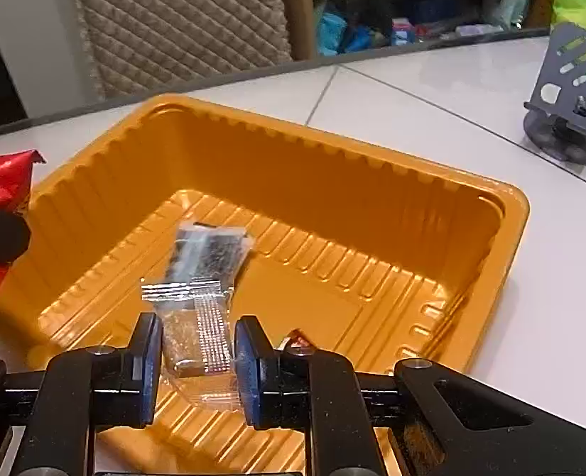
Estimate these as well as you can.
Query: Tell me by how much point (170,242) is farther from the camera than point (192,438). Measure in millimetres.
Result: Compared with point (192,438), point (170,242) is farther from the lens by 106 millimeters.
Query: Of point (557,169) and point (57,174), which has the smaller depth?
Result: Of point (557,169) and point (57,174), nearest the camera position is point (57,174).
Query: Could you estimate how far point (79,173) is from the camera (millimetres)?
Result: Measured from the camera, point (79,173) is 331 millimeters away.
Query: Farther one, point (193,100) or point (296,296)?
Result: Ranking point (193,100) and point (296,296) by depth, the farther comes out as point (193,100).
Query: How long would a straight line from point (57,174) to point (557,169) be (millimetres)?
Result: The distance from point (57,174) to point (557,169) is 371 millimeters.
